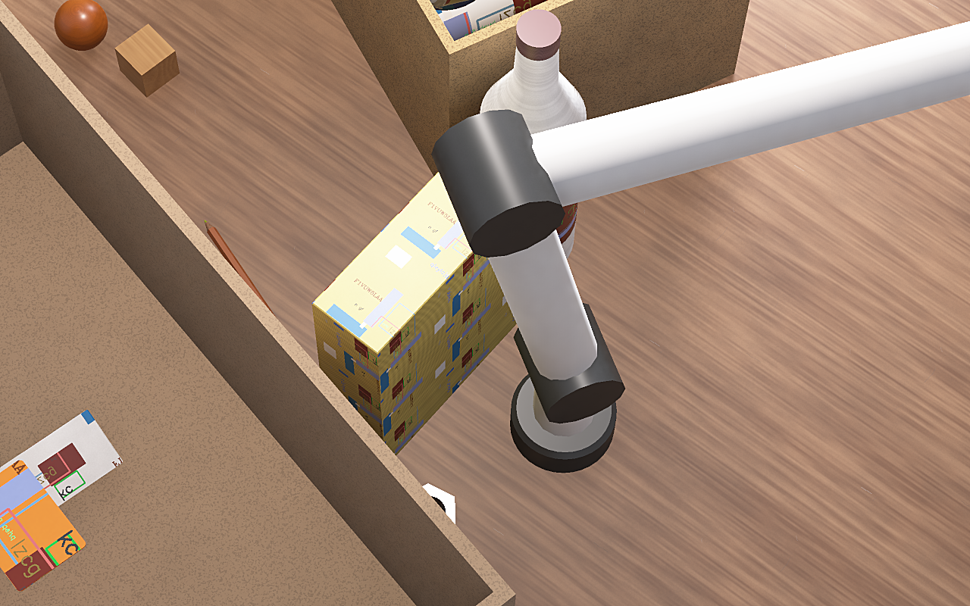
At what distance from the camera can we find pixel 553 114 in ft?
5.353

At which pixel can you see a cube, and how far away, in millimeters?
[147,60], 1863 millimeters

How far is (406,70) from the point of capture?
1792 millimetres

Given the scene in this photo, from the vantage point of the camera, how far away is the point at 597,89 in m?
1.811

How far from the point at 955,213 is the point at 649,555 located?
1.248 ft

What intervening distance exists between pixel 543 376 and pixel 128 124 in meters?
0.447

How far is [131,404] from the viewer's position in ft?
5.801

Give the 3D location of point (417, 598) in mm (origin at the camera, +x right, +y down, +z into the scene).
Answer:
(-48, 211, 1681)

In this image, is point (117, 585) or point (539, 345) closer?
point (539, 345)

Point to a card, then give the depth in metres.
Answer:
(32, 529), 1.570 metres

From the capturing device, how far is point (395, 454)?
1752mm

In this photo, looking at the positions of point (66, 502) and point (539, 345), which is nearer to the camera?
point (539, 345)

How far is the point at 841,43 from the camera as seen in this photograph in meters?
1.920

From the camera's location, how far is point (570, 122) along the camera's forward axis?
1648mm

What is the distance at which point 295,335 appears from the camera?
1.798m

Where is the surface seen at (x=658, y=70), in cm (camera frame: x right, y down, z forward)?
(13.5, -18.1, 183.4)

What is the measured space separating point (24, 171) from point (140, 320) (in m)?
0.164

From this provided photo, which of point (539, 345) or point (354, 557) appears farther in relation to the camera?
point (354, 557)

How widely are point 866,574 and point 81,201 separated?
2.168 ft
